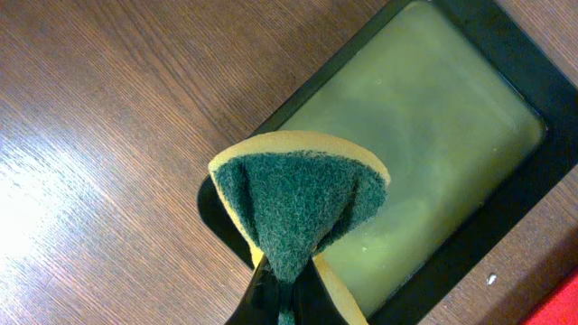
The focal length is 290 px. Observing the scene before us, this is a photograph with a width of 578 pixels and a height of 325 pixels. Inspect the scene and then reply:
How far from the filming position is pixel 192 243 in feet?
0.83

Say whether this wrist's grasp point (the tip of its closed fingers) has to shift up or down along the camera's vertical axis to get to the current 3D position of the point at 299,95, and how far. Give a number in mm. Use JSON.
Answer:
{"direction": "up", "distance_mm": 90}

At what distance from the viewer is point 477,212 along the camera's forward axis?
0.25 metres

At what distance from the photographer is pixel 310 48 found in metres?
0.26

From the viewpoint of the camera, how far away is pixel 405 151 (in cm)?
25.6

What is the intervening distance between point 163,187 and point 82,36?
0.483 ft

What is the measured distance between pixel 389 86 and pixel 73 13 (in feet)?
0.92

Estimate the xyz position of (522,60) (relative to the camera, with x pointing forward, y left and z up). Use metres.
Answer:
(0.233, -0.186, 0.082)

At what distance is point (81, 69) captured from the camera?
24.9cm

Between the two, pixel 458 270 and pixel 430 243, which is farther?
pixel 430 243

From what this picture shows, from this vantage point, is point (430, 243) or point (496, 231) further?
point (430, 243)

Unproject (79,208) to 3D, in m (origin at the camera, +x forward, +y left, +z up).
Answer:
(0.248, 0.180, -0.039)

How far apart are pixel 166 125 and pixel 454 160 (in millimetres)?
254

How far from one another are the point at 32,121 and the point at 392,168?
31.1 centimetres

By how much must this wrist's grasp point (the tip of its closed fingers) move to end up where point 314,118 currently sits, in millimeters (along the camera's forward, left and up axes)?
(158, -22, 72)

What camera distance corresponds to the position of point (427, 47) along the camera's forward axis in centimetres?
25.7

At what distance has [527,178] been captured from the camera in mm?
243

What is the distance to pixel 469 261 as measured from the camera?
223 millimetres

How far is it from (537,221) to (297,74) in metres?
0.26

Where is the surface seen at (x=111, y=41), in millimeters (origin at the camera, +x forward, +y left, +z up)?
(250, 154, 105)

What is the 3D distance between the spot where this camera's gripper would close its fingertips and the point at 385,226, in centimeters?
18.2

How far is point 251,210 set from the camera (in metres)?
0.08

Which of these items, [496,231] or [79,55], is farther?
[79,55]

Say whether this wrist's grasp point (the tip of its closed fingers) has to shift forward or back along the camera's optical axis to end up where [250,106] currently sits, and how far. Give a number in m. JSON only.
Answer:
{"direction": "forward", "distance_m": 0.159}

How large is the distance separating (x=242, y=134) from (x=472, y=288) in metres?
0.25
